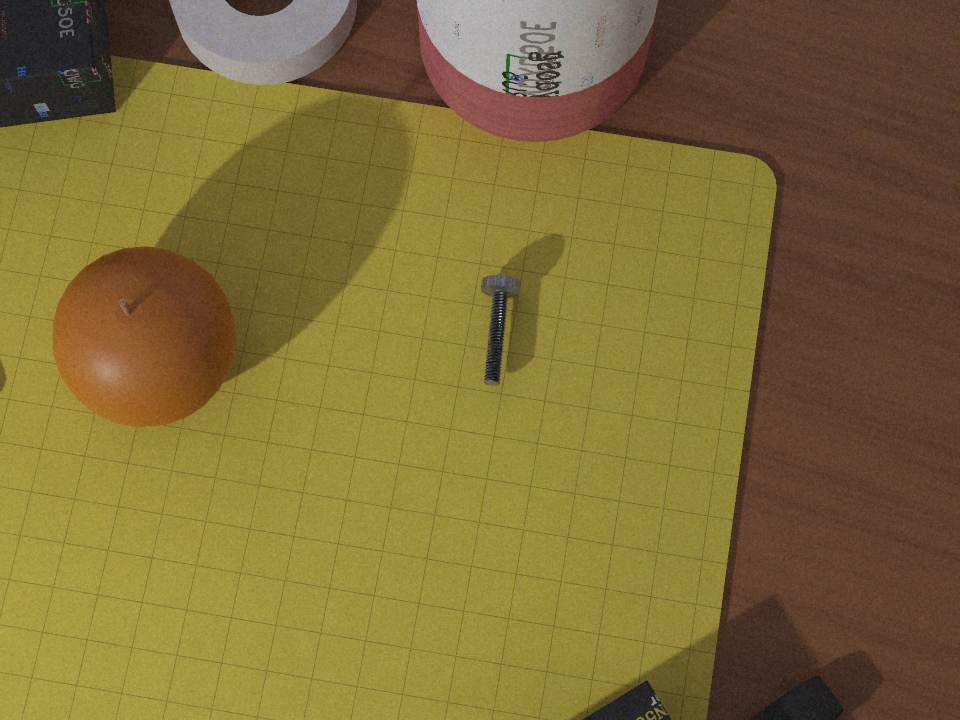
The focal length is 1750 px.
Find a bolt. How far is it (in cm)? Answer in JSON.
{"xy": [497, 321], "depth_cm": 63.0}
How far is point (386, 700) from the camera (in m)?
0.601
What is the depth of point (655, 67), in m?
0.670
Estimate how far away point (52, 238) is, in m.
0.649
